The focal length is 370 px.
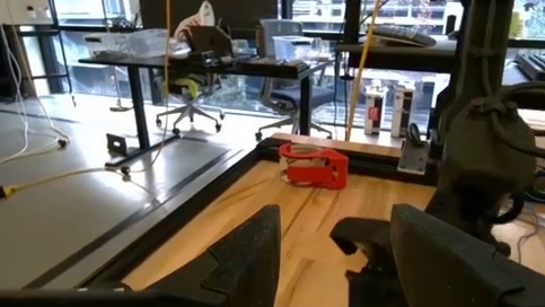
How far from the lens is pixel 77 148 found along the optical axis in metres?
3.161

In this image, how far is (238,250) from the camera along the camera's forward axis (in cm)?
7.4

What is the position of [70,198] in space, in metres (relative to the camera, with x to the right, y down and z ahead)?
(-1.265, 0.281, 2.356)

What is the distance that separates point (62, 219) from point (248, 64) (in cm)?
136.3

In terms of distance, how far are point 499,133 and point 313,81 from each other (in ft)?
7.706

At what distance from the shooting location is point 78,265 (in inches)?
68.19

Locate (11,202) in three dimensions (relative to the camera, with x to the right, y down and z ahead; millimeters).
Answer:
(-1586, 300, 2301)

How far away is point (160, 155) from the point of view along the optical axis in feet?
9.948

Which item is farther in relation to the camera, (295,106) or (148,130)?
(148,130)

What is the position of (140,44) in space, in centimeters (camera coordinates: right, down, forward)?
(-92.4, -76.5, 263.1)

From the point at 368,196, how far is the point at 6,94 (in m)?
4.897

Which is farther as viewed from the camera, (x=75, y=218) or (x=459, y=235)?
(x=75, y=218)

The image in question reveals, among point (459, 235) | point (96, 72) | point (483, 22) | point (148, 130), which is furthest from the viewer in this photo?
point (96, 72)

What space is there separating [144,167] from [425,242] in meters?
2.886

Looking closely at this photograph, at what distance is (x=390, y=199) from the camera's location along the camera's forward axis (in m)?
0.611

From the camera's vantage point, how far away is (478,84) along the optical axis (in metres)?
0.334

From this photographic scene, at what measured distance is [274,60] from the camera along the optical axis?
212.8 centimetres

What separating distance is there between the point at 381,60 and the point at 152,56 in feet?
6.239

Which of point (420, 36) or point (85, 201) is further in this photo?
point (85, 201)

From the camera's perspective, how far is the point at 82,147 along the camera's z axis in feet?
10.461

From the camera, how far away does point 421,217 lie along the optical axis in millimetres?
88

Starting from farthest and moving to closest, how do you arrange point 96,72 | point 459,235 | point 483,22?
point 96,72, point 483,22, point 459,235

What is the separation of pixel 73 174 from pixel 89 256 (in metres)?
1.091
